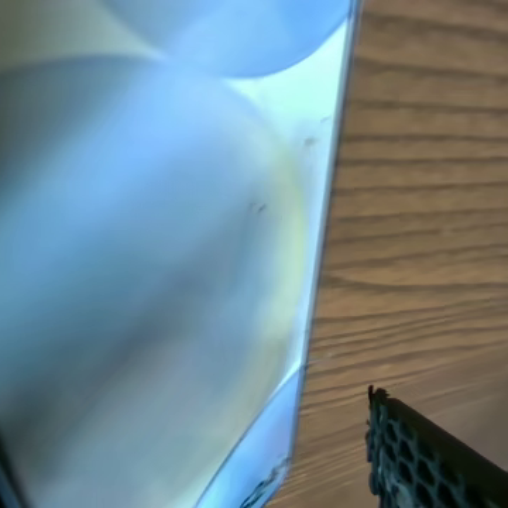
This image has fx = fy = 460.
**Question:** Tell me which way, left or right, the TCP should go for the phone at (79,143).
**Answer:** left

